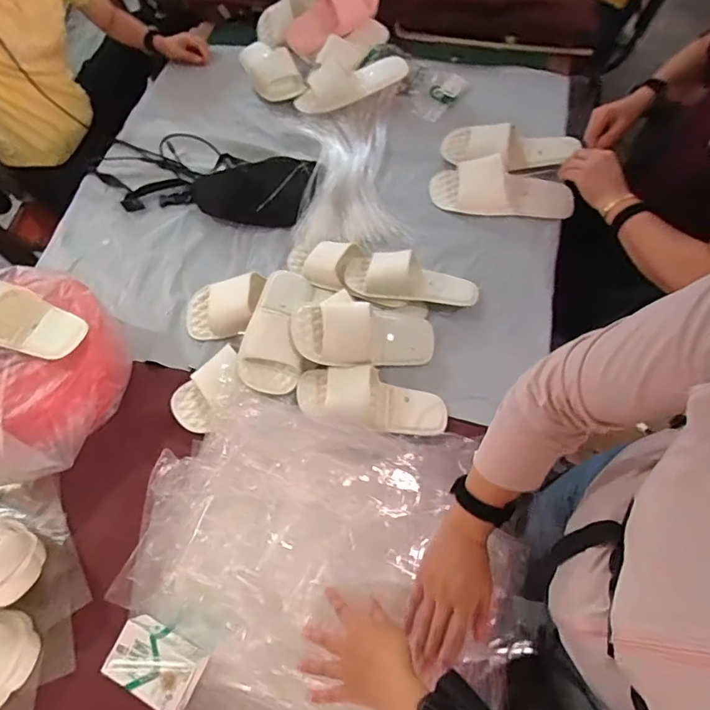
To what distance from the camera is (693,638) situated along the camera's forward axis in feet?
0.808

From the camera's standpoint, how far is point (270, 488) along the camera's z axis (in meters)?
0.610

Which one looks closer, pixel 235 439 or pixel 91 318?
pixel 235 439

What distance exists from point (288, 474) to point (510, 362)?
1.367 feet

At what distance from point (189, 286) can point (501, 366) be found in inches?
22.17

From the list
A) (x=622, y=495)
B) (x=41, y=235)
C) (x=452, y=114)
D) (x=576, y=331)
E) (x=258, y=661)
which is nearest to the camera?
(x=622, y=495)

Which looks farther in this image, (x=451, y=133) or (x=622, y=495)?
(x=451, y=133)

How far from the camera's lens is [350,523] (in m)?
0.598

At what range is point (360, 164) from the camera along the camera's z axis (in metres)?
0.936

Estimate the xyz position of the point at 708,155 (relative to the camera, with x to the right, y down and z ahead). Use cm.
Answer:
(52.2, -29.4, 70.1)

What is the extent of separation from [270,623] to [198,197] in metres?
0.733

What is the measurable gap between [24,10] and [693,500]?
1312 mm

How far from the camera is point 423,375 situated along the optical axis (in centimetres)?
76.2

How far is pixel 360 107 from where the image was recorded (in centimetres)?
96.2

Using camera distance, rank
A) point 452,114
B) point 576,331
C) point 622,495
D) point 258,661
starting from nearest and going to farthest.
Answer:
point 622,495
point 258,661
point 576,331
point 452,114

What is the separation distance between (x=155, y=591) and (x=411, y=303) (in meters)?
0.561

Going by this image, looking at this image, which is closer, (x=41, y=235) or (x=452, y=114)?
(x=452, y=114)

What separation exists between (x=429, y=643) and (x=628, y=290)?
70.1 cm

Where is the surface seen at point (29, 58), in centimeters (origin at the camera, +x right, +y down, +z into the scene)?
(-66.8, -60.9, 97.5)

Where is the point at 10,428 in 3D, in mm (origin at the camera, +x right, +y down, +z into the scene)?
(-467, 99, 643)

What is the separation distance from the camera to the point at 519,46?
41.58 inches

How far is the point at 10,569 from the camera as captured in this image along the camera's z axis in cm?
58.9

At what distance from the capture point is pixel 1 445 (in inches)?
25.34
